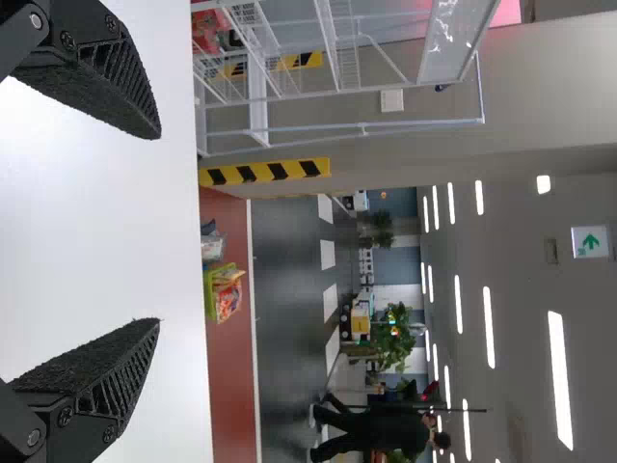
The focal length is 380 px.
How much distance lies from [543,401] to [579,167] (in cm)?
306.1

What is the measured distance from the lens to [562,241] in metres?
3.477

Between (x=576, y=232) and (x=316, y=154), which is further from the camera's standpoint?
(x=576, y=232)

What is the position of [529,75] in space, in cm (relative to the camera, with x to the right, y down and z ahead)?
(114.1, -78.3, 192.8)

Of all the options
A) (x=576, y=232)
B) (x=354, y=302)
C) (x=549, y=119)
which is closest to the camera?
(x=549, y=119)

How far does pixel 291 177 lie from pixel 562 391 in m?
3.358

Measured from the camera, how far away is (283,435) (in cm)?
374.2

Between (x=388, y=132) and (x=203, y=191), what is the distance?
1.166 meters

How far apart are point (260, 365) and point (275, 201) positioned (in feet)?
5.371

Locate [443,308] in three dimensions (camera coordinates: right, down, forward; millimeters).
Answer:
(3675, 2173, 10198)

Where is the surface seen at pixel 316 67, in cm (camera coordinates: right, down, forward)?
(5.1, -92.7, 217.5)

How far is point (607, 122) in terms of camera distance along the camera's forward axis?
72.62 inches

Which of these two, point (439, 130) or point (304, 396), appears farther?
point (304, 396)

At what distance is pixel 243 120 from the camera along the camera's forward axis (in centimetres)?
222.8

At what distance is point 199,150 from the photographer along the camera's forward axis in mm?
2142

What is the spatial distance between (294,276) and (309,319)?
100.3 centimetres

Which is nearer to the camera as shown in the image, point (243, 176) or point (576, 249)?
point (243, 176)

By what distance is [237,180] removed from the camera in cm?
225.2

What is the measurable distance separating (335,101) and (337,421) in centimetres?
438.2

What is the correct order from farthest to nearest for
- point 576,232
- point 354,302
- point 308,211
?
point 354,302 > point 308,211 > point 576,232

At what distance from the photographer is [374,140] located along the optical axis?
6.808 ft

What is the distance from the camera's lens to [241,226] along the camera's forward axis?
2952 millimetres

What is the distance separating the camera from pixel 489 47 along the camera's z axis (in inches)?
77.83
